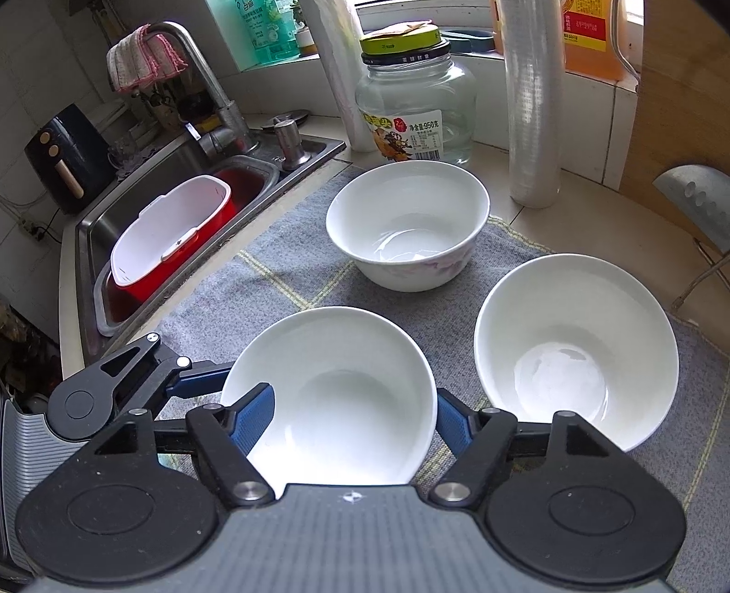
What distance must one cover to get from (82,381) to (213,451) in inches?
5.27

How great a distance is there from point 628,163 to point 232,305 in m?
0.388

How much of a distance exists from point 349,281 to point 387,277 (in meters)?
0.058

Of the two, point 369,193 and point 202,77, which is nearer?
point 369,193

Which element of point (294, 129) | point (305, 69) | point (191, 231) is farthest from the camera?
point (305, 69)

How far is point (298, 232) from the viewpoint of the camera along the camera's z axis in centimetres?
31.8

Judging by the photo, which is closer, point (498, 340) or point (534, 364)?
point (498, 340)

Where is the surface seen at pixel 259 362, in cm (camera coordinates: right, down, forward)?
(-5.2, 3.3, 16.3)

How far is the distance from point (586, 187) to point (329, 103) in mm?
396

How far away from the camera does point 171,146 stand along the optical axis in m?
0.743

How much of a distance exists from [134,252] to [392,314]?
0.441 metres

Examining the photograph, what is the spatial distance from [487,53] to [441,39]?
2.58 inches

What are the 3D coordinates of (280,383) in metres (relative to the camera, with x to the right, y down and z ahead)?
(-0.043, 0.044, 0.166)

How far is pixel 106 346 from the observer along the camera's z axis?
299 mm

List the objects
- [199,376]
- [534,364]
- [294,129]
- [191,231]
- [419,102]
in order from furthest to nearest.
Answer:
[294,129] > [191,231] > [419,102] > [534,364] > [199,376]

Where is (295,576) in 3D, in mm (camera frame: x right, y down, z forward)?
(-9, 38, 35)

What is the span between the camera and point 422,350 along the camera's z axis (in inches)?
8.40

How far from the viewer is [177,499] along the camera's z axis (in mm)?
46

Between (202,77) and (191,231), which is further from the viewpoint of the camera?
(202,77)

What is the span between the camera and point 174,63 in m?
0.403

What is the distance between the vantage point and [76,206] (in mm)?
702

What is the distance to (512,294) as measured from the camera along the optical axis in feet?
0.565

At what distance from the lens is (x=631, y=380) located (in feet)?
0.467
